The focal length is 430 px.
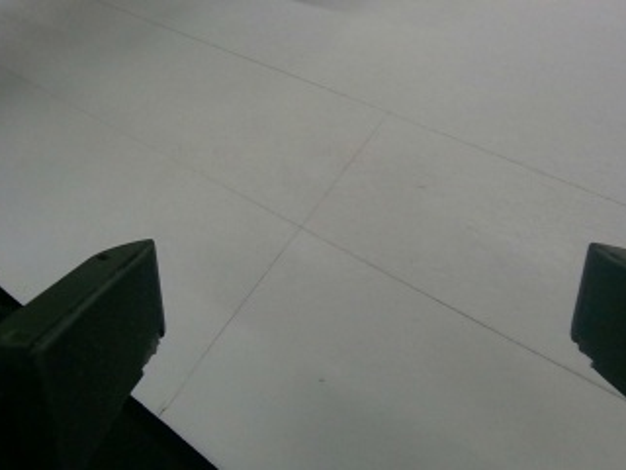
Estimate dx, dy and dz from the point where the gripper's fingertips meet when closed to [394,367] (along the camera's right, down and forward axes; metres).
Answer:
(0.023, 0.051, 0.072)

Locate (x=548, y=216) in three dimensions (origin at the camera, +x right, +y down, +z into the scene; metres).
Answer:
(0.119, -0.009, 0.210)

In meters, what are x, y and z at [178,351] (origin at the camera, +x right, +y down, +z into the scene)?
(-0.062, 0.054, 0.199)

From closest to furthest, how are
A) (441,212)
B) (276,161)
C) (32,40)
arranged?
1. (441,212)
2. (276,161)
3. (32,40)

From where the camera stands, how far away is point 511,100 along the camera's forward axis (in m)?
0.25

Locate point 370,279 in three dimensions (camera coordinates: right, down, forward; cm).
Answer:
(2.8, 2.1, 20.5)

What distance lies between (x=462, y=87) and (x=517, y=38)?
2.33 inches

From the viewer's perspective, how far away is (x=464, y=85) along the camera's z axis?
259 mm

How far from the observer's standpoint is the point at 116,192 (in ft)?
0.81

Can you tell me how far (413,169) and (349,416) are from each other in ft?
0.43

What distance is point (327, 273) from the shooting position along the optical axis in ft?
0.69

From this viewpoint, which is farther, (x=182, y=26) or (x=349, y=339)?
(x=182, y=26)

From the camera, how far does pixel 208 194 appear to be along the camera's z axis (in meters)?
0.24

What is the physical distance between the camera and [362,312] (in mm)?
197

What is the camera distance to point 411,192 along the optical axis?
22.5 centimetres

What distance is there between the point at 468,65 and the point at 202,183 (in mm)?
181

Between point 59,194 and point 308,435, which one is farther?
point 59,194

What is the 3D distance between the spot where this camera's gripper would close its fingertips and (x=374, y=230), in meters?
0.11

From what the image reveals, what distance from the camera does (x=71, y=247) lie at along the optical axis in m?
0.23

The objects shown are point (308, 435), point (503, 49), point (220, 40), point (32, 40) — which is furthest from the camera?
point (32, 40)

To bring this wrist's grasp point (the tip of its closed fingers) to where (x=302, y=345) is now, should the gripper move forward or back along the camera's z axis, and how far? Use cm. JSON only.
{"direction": "forward", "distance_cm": 8.1}

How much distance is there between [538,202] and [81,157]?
0.871 feet

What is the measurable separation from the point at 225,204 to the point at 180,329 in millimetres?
71

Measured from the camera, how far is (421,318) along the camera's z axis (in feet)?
0.63

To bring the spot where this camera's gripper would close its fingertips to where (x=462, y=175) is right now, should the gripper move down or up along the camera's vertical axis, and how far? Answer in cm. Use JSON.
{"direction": "up", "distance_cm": 3.9}

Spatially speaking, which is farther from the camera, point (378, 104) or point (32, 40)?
point (32, 40)

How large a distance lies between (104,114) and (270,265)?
164 mm
